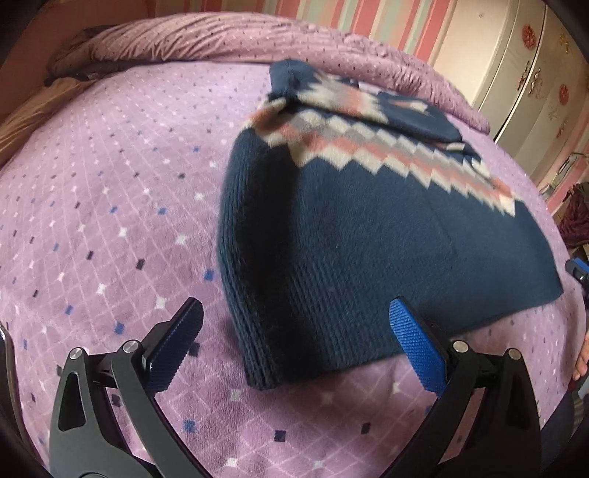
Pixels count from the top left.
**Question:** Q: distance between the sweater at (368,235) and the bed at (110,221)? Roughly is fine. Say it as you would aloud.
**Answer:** Twenty-two centimetres.

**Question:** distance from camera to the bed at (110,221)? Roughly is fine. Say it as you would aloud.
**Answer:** Fifteen centimetres.

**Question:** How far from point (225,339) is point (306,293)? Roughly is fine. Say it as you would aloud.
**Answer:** Six centimetres.

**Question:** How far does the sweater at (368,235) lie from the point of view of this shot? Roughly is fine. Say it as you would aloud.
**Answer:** Eighteen centimetres.

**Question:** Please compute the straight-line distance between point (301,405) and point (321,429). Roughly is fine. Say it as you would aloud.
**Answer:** Two centimetres.

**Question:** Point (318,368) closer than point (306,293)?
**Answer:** Yes.

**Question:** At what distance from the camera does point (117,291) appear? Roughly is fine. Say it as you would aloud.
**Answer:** Twelve centimetres.

